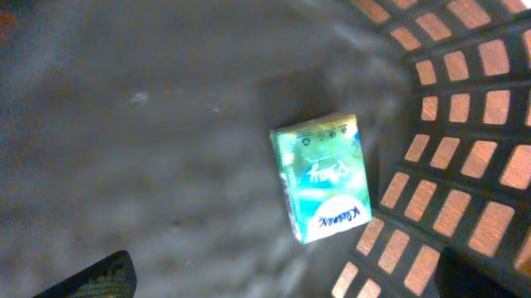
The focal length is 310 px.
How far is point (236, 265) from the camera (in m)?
0.21
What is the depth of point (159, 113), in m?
0.19
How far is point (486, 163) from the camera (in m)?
0.17
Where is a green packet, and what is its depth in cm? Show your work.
Location: (317, 144)
Edges: (311, 120), (337, 232)
Span in the image = sqrt((337 - 311)^2 + (232 - 120)^2) = 115 px
True span: about 7.4 cm
Distance = focal length * true span / span in the image = 310 * 7.4 / 115 = 19.9 cm
